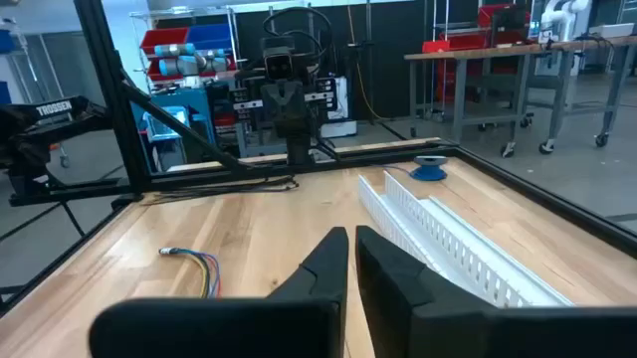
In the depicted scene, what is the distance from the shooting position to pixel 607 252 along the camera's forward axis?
1.252 feet

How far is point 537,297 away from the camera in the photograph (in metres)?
0.317

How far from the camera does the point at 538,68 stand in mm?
3199

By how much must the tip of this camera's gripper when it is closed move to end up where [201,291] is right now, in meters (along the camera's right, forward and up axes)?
(-0.151, 0.270, -0.112)

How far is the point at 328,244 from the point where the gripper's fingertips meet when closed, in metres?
0.022

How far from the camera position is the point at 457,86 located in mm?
2869

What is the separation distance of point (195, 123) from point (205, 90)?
0.908 ft

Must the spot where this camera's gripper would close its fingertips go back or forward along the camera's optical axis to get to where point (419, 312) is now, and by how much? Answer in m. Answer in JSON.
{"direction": "back", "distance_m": 0.052}

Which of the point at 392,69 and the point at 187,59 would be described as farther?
the point at 392,69

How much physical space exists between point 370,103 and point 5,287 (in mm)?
3954

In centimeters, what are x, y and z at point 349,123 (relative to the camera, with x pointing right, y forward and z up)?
(38.1, 416.5, 74.1)

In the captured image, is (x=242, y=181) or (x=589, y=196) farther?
(x=589, y=196)

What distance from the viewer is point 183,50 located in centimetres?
259.5

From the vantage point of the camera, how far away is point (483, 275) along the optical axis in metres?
0.322

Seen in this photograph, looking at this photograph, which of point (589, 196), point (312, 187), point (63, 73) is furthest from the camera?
point (63, 73)

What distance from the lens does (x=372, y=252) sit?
0.277ft

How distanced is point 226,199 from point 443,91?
3900mm

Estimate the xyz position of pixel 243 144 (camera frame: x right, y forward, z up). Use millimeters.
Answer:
(-628, 2638, 299)

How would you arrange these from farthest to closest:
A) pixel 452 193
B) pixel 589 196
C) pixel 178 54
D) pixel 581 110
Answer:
pixel 581 110, pixel 178 54, pixel 589 196, pixel 452 193

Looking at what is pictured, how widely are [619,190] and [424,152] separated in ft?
7.538

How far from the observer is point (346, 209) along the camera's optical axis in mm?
549

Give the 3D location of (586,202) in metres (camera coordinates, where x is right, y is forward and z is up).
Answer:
(1.736, 2.081, -0.137)

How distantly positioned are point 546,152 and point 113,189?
3.440m

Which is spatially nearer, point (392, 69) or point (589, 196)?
point (589, 196)

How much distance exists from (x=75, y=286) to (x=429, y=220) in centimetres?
46.6

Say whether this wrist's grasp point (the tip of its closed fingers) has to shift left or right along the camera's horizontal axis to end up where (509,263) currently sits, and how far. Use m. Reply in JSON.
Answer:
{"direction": "right", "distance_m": 0.208}

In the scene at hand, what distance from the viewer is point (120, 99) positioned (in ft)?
2.121
